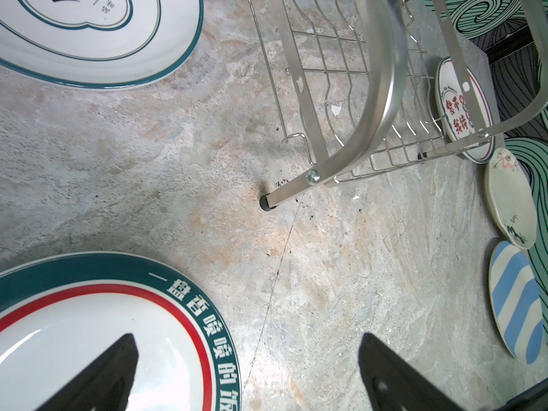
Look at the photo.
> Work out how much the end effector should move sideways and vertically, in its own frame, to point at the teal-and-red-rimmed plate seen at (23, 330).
It's 14.0cm to the left and 4.0cm down in the gripper's frame.
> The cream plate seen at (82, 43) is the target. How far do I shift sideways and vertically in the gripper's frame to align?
To center the cream plate seen at (82, 43) on the tool axis, the gripper moves 12.7cm to the left and 11.6cm up.
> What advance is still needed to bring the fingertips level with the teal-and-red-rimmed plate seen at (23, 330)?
3.8cm from the fingertips.
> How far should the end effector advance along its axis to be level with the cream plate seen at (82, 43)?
Looks like 15.6cm.
